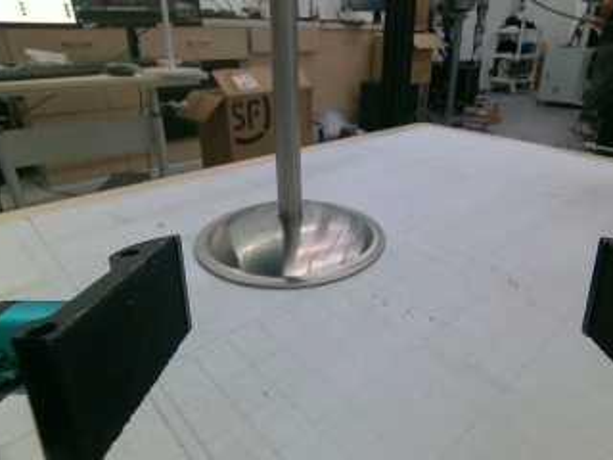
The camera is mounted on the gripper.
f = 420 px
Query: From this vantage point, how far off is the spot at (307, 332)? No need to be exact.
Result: 9 inches.
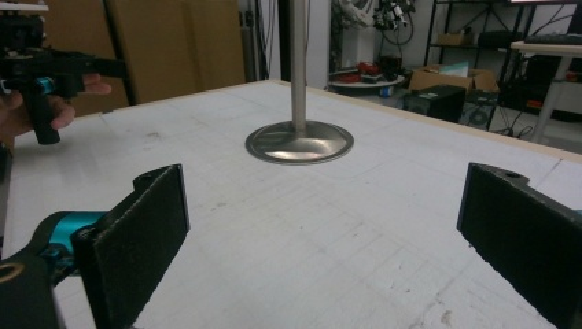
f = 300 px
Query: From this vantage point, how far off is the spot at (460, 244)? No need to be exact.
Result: 9 inches.
